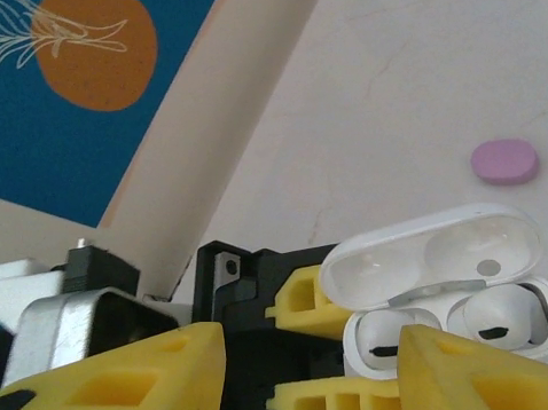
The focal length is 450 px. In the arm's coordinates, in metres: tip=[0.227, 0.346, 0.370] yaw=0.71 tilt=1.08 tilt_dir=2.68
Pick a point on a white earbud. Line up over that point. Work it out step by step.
White earbud: pixel (505, 316)
Where the gripper would land: (393, 362)
Gap right in the picture ~ 0.032 m
Gap up in the picture ~ 0.008 m
Picture right, in the arm's axes = (cos(yaw), sin(yaw)) = (cos(0.71), sin(0.71)) = (0.758, 0.652)
Picture up, in the arm's axes = (-sin(yaw), cos(yaw)) = (-0.652, 0.758)
Move = gap right * picture right + gap up * picture up = 0.032 * (0.758, 0.652) + 0.008 * (-0.652, 0.758) = (0.019, 0.027) m
Target = tip + move = (0.227, 0.346) + (0.019, 0.027) = (0.246, 0.373) m
Length of the move = sqrt(0.019**2 + 0.027**2) = 0.033 m
Lined up to begin with (within 0.02 m)? 0.033 >= 0.02, so no
